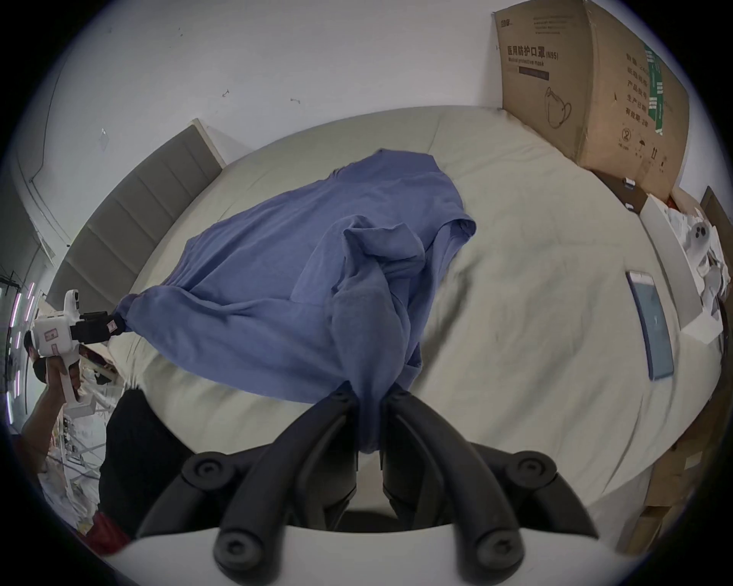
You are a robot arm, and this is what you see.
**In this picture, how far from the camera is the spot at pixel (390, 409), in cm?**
~7.8 cm

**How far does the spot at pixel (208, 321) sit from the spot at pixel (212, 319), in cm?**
~0.9 cm

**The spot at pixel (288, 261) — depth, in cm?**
~25.9 cm

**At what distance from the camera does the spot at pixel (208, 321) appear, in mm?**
~231 mm

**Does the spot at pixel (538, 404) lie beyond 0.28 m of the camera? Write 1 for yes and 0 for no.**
0

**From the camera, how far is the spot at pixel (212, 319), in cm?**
~23.1 cm

